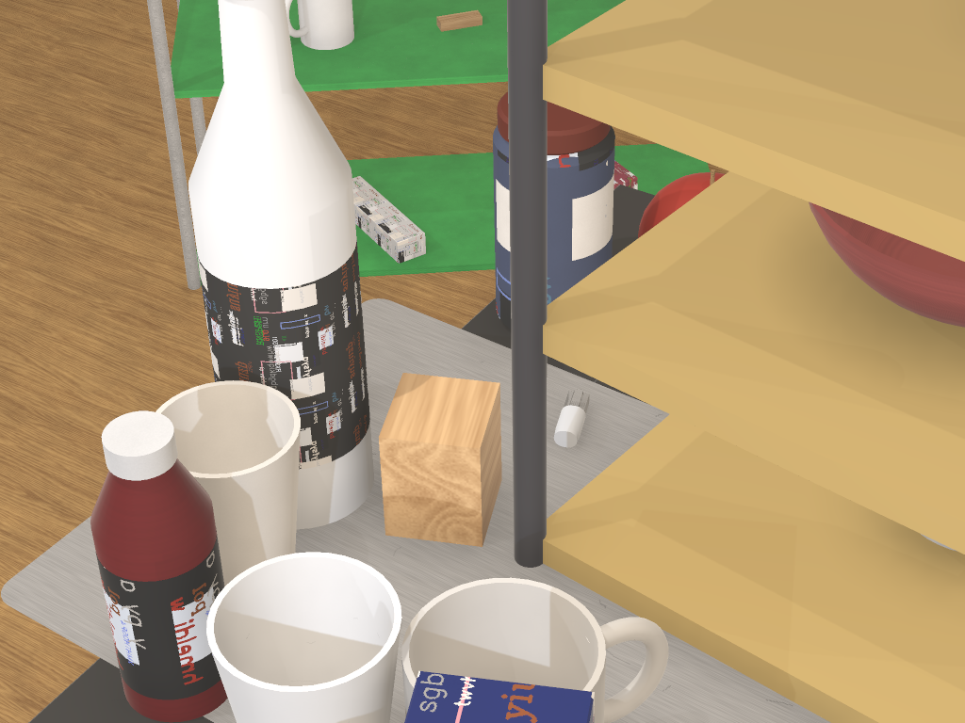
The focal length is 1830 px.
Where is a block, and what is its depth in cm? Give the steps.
Position in the image: (441, 458)
Edge pixels: (431, 540), (449, 377)
Size in the image = √((449 - 431)² + (540 - 377)²) = 164 px
Real size ≈ 8.3 cm
Depth = focal length × real size / size in the image = 1830 × 8.3 / 164 = 92.6 cm
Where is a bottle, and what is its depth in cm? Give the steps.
Position in the image: (157, 570)
Edge pixels: (101, 578), (219, 554)
Size in the image = √((219 - 101)² + (578 - 554)²) = 120 px
Real size ≈ 5.1 cm
Depth = focal length × real size / size in the image = 1830 × 5.1 / 120 = 77.8 cm
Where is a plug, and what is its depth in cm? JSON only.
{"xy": [571, 418], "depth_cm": 98.2}
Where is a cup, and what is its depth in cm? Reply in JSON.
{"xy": [237, 442], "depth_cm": 89.2}
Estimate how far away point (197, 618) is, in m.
0.801
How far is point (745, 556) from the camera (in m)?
0.888
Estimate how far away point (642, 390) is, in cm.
79.8
